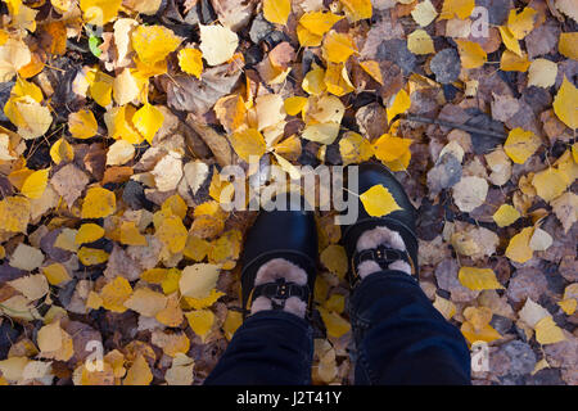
Q1. What's the distance from my viewpoint to the small stick seen at <455, 126>, in centimeters?
A1. ~82.5 centimeters

Q2. What's the distance from my viewpoint to the black leather shoe seen at <388, 221>, in centimeters?
A2. ~82.1 centimeters

Q3. How much distance separates the camera from the black trousers seen at <375, 333>, in centimeters?
A3. ~70.0 centimeters

